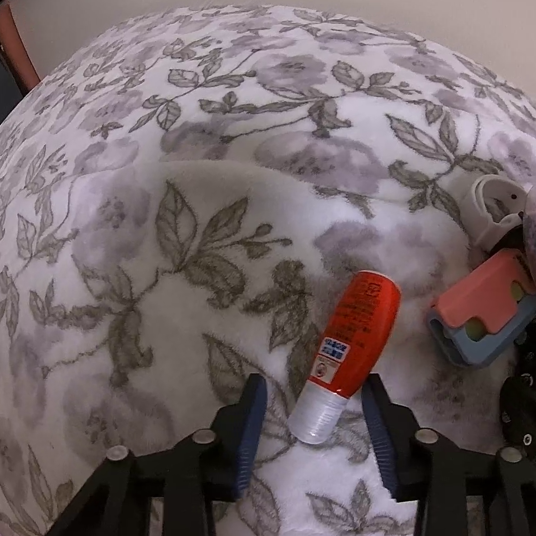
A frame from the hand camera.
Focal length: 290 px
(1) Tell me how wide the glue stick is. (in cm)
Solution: 2.3 cm
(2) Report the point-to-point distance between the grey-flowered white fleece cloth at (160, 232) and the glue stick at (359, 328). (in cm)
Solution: 11.7 cm
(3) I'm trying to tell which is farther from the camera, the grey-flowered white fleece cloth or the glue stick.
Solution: the grey-flowered white fleece cloth
